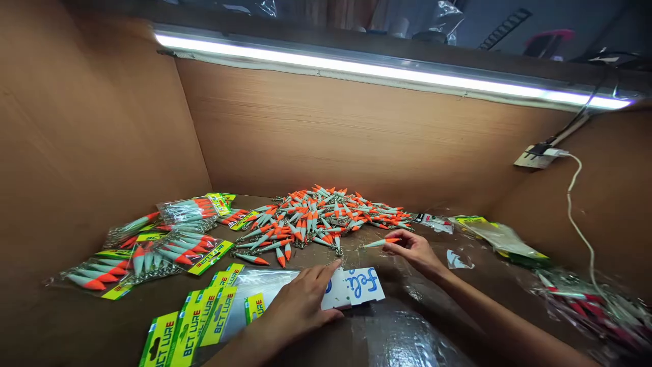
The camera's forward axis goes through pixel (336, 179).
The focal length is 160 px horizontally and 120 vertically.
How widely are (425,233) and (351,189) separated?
34.3 centimetres

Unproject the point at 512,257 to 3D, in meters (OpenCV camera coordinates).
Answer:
(0.525, 0.308, 0.480)

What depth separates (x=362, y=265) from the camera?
41.5 centimetres

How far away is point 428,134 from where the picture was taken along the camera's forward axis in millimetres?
512

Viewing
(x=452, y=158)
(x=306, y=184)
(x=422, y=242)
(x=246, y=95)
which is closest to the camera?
(x=422, y=242)

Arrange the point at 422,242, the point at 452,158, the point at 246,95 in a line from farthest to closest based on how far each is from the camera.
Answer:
1. the point at 452,158
2. the point at 246,95
3. the point at 422,242

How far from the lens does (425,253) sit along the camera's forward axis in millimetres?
323

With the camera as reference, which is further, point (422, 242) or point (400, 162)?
point (400, 162)

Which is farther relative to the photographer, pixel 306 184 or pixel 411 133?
pixel 306 184

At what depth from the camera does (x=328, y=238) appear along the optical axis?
0.479 meters

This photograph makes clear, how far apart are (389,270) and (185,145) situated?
0.746 metres

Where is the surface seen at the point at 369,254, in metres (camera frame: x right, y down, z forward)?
(0.091, 0.281, 0.455)

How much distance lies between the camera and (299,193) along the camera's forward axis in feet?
2.024

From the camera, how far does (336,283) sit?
31.4 cm

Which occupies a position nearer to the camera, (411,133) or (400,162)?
(411,133)

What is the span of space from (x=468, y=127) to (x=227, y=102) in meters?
0.762

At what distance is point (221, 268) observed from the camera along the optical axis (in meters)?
0.358

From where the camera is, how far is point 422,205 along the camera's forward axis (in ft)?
2.201

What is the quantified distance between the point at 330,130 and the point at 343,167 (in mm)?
180

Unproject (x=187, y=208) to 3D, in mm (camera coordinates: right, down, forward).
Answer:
(-398, 104, 429)

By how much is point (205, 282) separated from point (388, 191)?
61.7 cm

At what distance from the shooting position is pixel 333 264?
12.78 inches

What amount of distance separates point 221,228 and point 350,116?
606 millimetres
